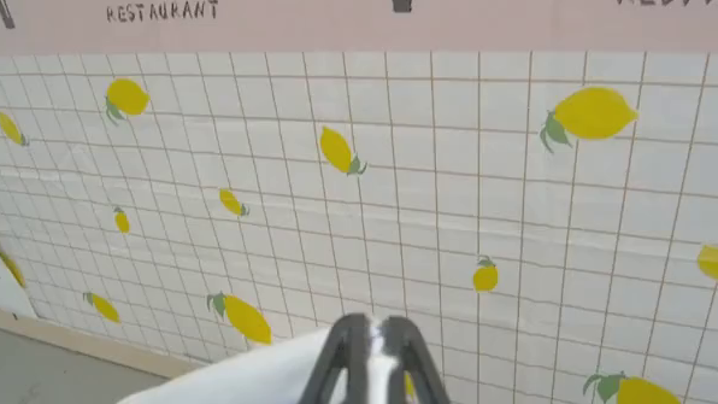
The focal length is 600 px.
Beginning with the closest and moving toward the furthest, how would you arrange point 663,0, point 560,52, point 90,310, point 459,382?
point 663,0 < point 560,52 < point 459,382 < point 90,310

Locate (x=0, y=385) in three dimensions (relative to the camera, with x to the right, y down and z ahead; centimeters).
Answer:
(-74.3, 37.8, 118.2)

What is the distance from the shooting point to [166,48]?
758 millimetres

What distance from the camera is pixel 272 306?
89.2 centimetres

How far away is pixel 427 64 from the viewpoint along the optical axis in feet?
2.07

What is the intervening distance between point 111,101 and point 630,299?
709mm

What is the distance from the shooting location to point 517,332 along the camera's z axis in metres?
0.72

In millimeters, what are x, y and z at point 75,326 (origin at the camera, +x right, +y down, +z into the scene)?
(-576, 251, 1179)

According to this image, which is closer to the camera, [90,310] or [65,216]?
[65,216]

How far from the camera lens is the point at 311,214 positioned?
0.78m

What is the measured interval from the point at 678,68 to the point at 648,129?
58 mm

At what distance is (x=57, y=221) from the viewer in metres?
1.03

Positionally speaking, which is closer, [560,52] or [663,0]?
[663,0]

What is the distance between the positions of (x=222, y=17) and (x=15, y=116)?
45.7 cm

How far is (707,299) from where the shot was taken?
1.976ft

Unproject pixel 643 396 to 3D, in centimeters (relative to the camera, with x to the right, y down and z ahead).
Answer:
(33.6, 22.8, 68.0)

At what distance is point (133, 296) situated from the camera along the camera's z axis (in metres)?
1.04

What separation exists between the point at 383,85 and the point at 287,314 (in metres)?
0.39

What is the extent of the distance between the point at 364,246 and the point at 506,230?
0.19 metres

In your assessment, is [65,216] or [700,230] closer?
[700,230]

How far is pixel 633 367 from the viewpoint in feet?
2.20

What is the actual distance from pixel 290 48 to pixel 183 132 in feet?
0.69

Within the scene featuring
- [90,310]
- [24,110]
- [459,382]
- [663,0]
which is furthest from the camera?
[90,310]
